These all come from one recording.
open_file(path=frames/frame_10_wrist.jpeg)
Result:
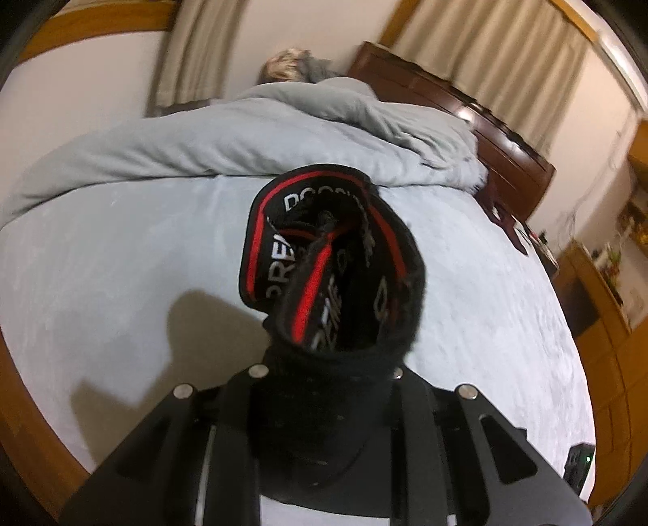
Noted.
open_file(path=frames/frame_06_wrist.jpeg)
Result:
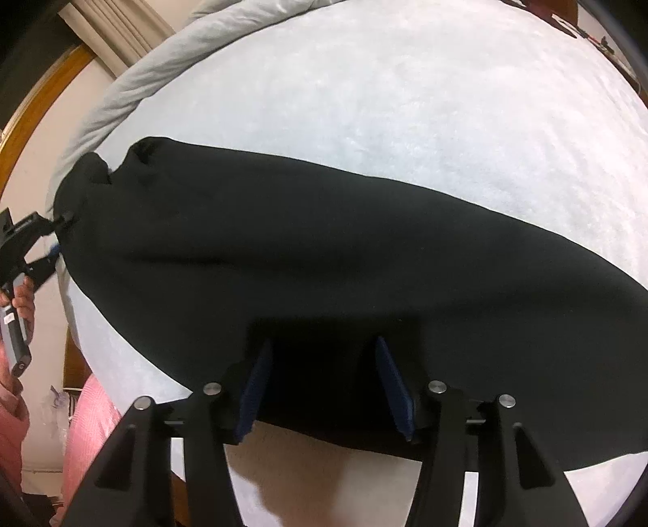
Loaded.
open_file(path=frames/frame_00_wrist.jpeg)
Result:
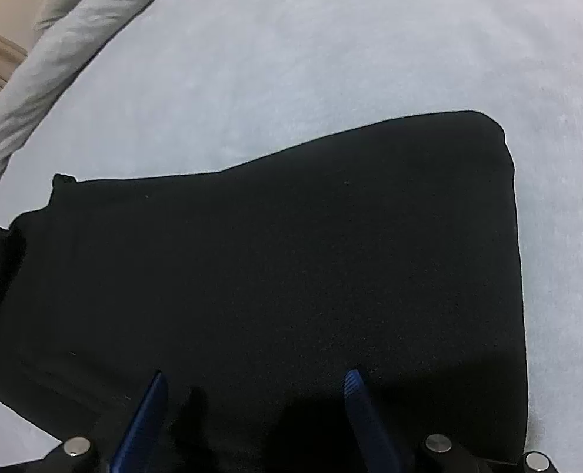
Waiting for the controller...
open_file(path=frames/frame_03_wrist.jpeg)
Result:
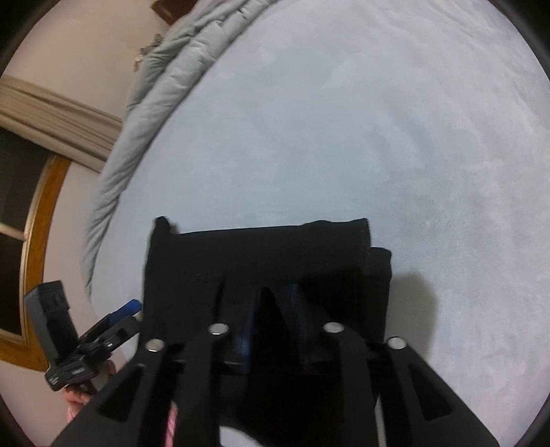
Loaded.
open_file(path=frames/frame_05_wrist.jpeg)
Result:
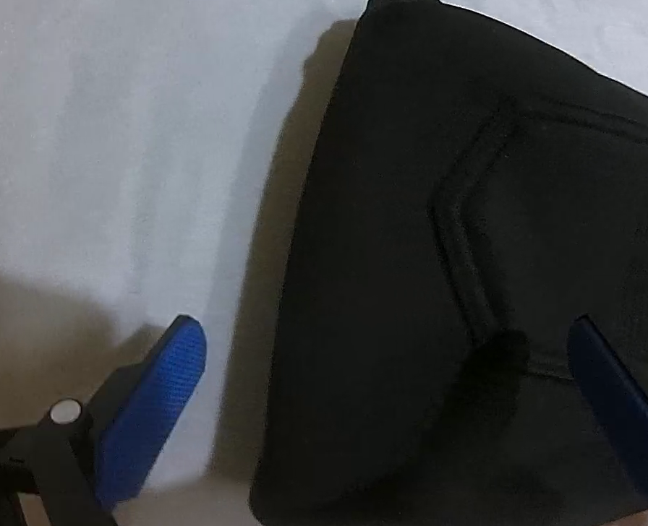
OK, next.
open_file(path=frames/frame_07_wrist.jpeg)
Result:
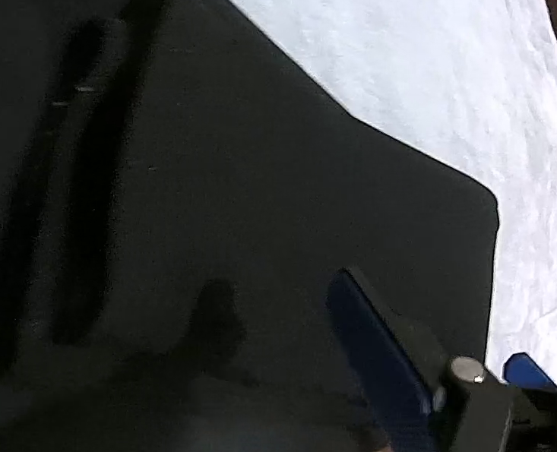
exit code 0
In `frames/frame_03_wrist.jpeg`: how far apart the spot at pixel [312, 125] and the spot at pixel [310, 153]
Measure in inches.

1.6

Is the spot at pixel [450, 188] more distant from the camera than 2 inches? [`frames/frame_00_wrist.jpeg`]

yes

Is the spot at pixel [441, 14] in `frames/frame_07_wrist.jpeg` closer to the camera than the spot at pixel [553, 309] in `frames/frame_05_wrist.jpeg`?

no

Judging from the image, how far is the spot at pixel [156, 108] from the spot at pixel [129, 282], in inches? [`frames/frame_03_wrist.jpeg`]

20.7

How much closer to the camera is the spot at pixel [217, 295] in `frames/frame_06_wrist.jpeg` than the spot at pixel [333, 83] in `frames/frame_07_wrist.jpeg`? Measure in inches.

4.0

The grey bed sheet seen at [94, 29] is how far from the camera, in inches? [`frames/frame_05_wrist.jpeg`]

6.4

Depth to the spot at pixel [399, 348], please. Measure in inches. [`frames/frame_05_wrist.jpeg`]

5.3

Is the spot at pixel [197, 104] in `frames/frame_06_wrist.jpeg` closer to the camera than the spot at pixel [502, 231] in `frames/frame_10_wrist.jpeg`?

yes

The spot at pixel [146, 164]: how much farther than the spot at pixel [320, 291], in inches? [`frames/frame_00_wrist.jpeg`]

5.4

